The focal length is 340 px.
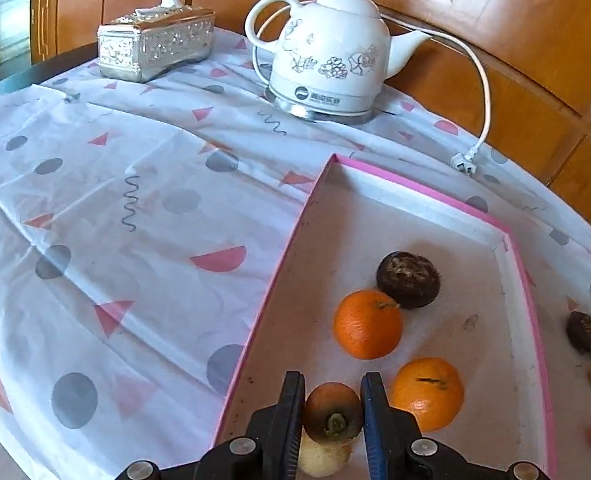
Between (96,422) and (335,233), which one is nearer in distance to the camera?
(96,422)

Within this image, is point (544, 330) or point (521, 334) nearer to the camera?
point (521, 334)

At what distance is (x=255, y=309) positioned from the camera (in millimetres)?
203

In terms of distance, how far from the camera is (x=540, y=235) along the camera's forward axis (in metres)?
0.332

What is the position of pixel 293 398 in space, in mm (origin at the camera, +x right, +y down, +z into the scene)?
(-1, 47, 93)

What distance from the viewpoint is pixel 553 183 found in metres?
0.425

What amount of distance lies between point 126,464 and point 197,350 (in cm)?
7.6

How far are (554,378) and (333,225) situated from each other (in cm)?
23.6

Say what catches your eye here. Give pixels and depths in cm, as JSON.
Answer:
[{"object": "pale round fruit", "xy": [324, 457], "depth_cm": 12.5}, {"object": "pink-rimmed tray", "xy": [479, 331], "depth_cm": 22.0}, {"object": "carrot", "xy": [333, 410], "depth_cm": 9.6}, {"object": "dark brown fruit", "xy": [408, 279], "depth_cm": 21.2}, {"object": "white teapot", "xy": [328, 59], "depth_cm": 36.3}]

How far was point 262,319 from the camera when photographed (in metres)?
0.170

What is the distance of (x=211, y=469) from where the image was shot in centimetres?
5.9

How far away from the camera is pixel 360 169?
298 mm

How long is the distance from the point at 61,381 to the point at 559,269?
0.499 meters

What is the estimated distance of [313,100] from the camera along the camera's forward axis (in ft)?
1.321

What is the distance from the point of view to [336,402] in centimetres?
9.8

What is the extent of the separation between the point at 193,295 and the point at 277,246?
73 millimetres

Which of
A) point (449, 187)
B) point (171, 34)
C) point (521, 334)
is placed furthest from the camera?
point (171, 34)

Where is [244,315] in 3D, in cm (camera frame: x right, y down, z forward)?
(-3.1, 4.5, 19.8)
